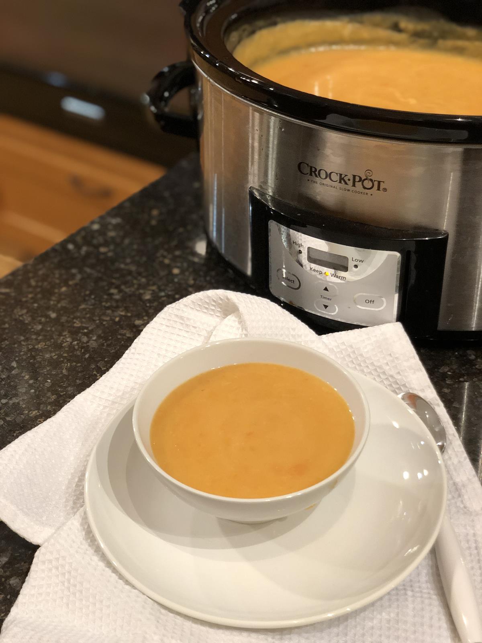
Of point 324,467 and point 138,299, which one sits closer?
point 324,467

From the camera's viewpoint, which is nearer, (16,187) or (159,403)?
(159,403)

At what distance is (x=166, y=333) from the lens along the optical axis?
2.22 ft

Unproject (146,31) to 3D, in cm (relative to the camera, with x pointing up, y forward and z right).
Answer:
(60, 141, -20)

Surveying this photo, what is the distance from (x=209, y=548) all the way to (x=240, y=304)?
0.26 m

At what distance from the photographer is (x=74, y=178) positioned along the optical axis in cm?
160

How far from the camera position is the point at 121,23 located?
4.74 feet

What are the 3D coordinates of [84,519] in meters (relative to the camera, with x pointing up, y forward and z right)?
(-0.15, 0.52, -0.12)

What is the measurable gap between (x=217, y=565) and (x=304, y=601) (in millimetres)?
67

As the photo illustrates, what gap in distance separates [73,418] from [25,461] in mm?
58

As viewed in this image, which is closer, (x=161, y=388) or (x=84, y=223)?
(x=161, y=388)

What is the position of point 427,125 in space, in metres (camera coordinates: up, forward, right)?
(0.16, 0.55, 0.15)

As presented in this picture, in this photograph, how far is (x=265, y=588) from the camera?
0.47m

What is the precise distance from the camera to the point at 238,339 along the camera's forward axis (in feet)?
1.87

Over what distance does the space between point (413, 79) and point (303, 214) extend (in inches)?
12.4

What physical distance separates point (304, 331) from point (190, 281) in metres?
0.24

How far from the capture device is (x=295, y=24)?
35.4 inches

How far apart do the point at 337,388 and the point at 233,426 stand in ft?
0.30

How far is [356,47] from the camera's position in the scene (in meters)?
0.94

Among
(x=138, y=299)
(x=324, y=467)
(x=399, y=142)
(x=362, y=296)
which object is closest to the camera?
(x=324, y=467)

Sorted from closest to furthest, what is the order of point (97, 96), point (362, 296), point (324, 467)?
point (324, 467)
point (362, 296)
point (97, 96)

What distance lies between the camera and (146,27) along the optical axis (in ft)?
4.61

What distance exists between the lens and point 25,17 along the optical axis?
160cm
